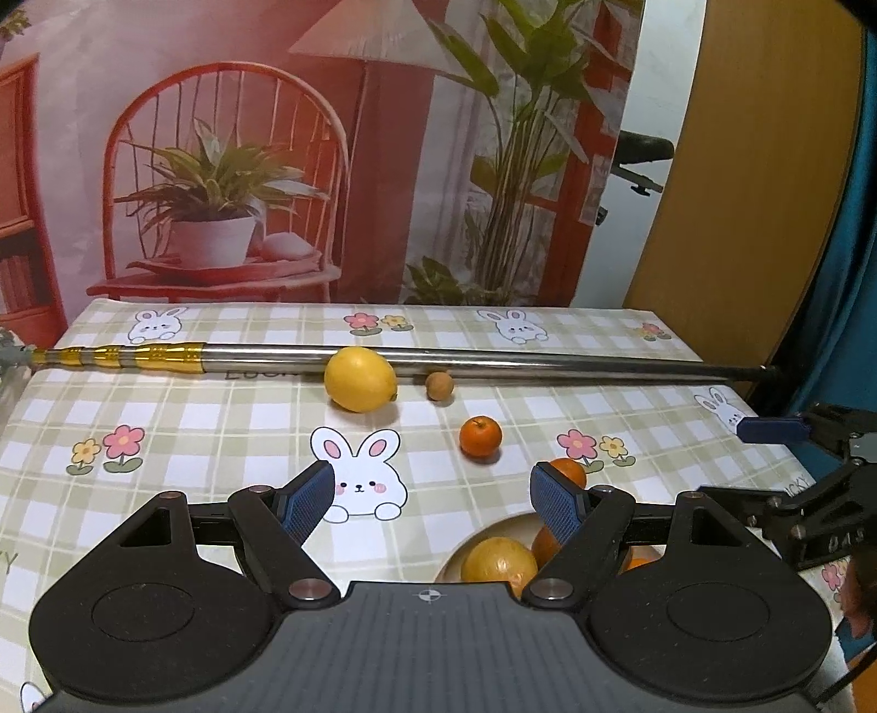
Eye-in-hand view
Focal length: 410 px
Query: How wide is the lemon at pixel (x=357, y=377) where the fingers would close on it (cm)? A rough figure will do.
Result: That'd be about 6 centimeters.
Query: Between the lemon at pixel (x=357, y=377) and the orange at pixel (x=479, y=434), what's the distance (cm)? A rough figure will do.
Result: It's about 11 centimeters.
Query: Quick one: is the orange at pixel (x=479, y=434) under 5 centimeters wide? Yes or no?
Result: Yes
